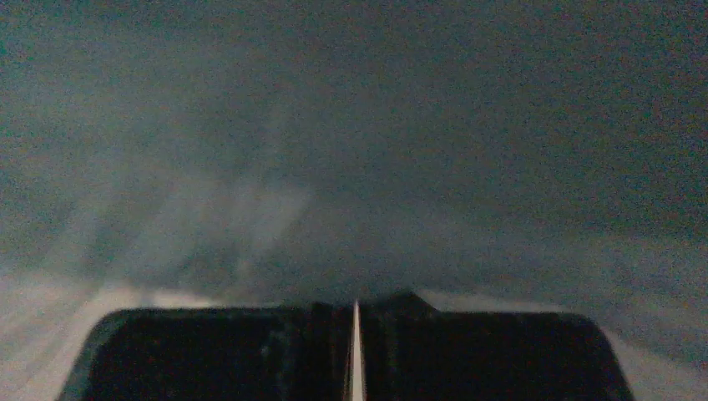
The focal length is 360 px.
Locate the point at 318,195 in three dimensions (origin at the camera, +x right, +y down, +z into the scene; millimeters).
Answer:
(-16, -2, 150)

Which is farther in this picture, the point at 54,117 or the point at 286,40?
the point at 54,117

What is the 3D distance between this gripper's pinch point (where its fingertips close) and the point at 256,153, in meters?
0.052

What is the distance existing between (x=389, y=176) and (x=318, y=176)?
0.028 metres

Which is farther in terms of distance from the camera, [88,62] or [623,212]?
[623,212]

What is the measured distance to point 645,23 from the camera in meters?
0.101

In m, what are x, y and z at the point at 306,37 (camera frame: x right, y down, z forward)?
(-0.015, -0.050, 0.111)

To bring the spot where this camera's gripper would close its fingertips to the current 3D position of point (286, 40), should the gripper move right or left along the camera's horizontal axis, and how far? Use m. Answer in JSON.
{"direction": "left", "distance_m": 0.020}

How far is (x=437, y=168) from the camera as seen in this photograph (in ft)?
0.455

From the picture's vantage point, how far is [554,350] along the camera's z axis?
3.2 cm

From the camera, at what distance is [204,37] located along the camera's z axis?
0.112 meters

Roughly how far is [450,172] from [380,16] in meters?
0.063

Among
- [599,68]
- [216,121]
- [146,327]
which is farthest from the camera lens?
[216,121]

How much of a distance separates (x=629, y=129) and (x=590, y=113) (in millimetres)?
16

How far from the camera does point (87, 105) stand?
0.131 m

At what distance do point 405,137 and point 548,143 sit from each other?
0.052m

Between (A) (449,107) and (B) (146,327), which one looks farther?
(A) (449,107)

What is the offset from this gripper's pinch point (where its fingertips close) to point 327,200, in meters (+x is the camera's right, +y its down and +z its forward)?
(-0.011, -0.017, 0.002)

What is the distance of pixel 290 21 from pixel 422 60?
0.042m

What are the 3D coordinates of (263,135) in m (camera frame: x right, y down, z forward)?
(-0.035, -0.024, 0.134)

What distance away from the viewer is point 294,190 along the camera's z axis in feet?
0.490

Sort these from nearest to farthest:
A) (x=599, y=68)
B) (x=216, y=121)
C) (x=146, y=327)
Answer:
(x=146, y=327) < (x=599, y=68) < (x=216, y=121)

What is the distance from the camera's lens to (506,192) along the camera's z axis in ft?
0.472

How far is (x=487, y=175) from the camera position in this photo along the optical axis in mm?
140

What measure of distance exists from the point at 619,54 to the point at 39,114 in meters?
0.201

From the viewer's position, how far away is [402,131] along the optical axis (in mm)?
130
